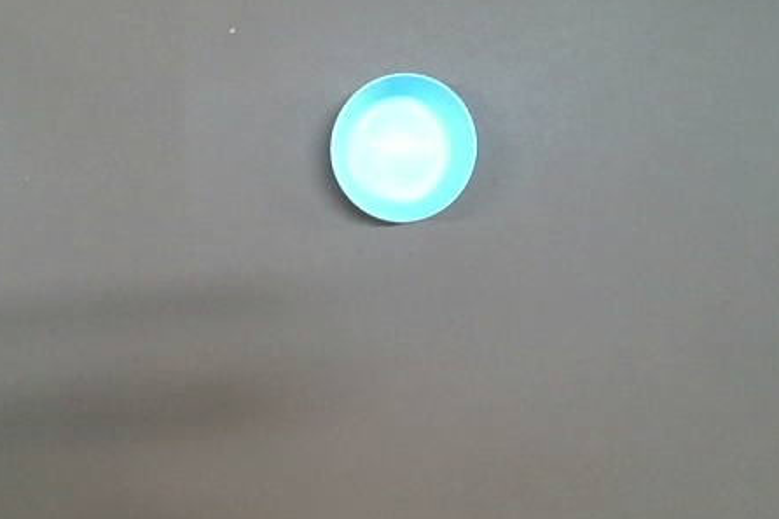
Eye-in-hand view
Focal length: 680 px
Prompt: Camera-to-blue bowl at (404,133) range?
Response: 23.1 inches

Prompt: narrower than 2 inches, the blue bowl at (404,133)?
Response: No

